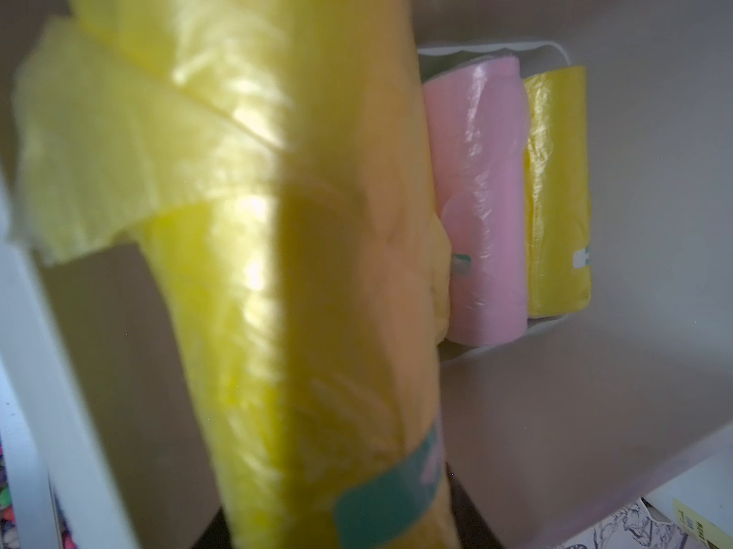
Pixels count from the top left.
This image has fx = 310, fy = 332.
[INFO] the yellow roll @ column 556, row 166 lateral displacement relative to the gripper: Right 11cm
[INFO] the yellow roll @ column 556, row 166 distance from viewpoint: 17cm
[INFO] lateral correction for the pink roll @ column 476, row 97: Right 6cm
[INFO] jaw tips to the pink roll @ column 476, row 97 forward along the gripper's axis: 10cm
